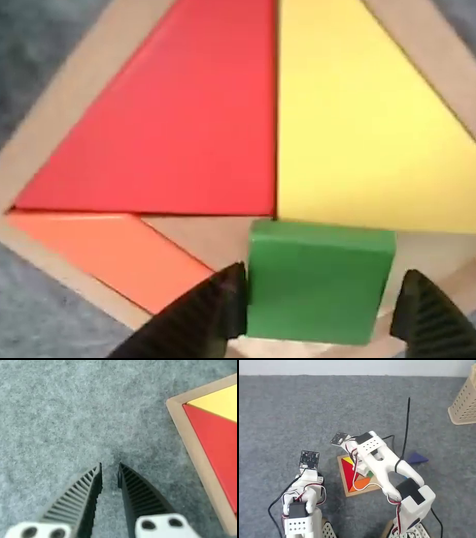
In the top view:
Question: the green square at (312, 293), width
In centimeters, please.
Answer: 3.6 cm.

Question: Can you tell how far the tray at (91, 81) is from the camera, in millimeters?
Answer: 109 mm.

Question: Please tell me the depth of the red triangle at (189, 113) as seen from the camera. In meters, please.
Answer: 0.110 m.

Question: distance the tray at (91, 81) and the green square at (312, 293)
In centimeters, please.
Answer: 7.6 cm.

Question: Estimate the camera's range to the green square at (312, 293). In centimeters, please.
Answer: 12.6 cm.

